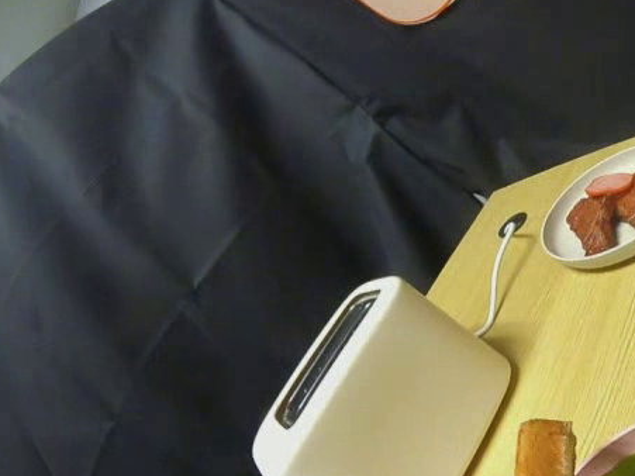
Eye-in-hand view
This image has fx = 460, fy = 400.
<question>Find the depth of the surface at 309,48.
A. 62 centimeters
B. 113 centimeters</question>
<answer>B.</answer>
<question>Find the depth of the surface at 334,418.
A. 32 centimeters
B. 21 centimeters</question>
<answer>A.</answer>
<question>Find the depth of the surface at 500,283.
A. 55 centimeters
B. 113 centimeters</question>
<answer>A.</answer>
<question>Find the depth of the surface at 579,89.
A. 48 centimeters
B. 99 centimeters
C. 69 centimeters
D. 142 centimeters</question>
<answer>C.</answer>
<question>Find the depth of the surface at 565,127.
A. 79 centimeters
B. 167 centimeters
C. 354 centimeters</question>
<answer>A.</answer>
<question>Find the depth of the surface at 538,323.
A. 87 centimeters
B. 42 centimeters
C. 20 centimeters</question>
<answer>B.</answer>
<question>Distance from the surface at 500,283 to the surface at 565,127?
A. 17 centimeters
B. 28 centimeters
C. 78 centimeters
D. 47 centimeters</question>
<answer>D.</answer>
